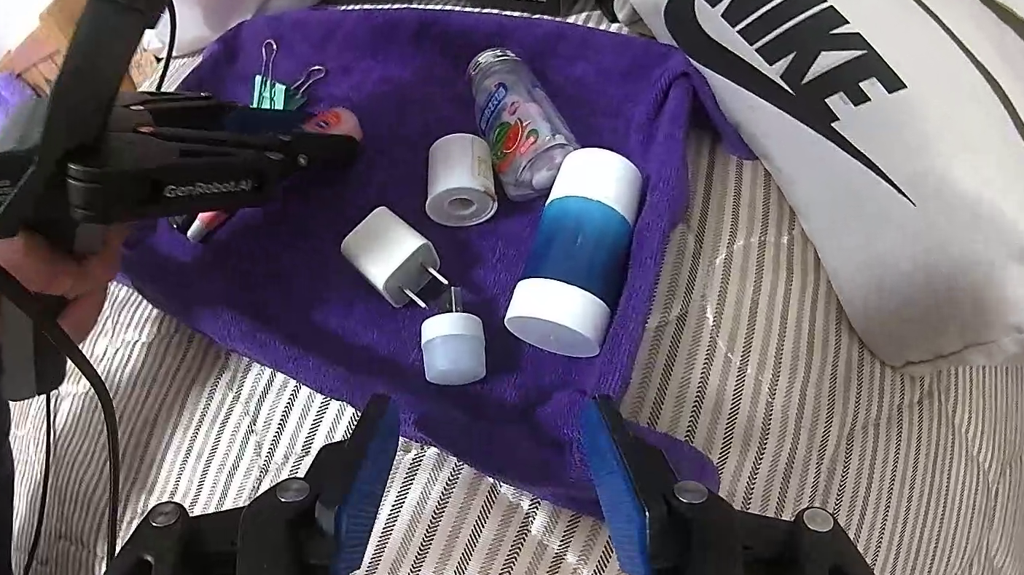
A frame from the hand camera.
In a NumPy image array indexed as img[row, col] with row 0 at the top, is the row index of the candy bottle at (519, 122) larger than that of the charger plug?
no
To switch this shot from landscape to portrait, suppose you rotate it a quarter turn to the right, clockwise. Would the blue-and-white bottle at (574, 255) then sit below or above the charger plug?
below
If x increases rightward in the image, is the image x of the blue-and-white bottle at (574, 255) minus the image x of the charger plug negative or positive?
positive
